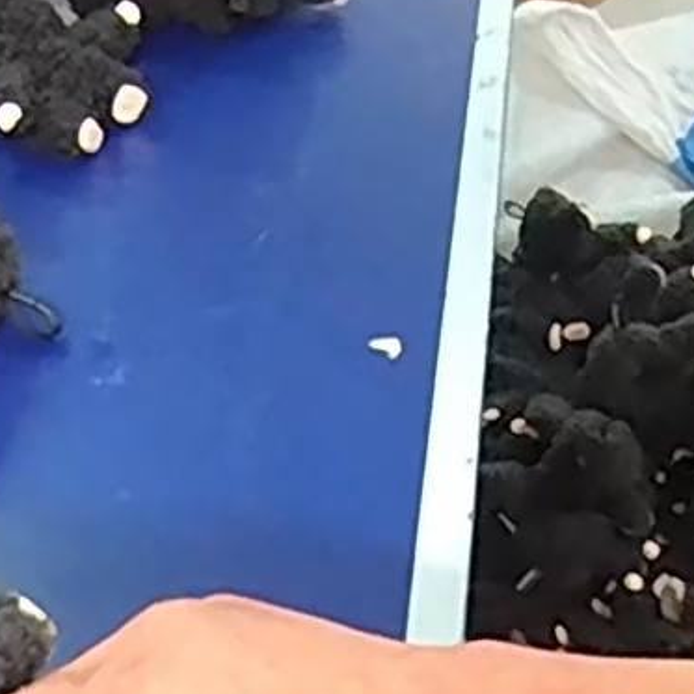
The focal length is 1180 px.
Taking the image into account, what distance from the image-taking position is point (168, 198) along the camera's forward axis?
0.589 metres

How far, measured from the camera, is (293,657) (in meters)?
0.300

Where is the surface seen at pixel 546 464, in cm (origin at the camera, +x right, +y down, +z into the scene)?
(15.5, 9.1, 92.8)

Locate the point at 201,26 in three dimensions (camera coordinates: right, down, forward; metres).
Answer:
(-0.083, -0.183, 0.670)

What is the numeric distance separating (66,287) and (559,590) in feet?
1.670

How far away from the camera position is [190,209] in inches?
22.96

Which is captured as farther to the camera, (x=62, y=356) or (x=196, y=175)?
(x=196, y=175)

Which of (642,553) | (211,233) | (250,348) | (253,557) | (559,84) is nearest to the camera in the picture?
(253,557)

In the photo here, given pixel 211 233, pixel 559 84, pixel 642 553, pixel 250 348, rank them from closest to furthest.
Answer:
pixel 250 348 → pixel 211 233 → pixel 642 553 → pixel 559 84

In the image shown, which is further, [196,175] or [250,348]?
[196,175]

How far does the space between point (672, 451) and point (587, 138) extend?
562 mm

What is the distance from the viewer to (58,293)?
53.5 cm

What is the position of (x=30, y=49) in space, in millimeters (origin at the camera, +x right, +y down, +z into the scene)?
(-166, -156, 612)

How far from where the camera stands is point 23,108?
1.935 ft

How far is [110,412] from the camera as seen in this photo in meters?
0.487

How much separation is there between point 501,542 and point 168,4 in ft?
1.579

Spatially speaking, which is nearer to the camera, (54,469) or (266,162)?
(54,469)

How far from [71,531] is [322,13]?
36.7 cm

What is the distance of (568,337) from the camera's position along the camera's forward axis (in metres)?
1.046

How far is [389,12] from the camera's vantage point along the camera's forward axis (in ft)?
2.282

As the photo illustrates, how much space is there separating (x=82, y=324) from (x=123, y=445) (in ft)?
0.239

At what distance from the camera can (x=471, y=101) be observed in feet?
2.081

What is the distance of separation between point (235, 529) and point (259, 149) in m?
0.241
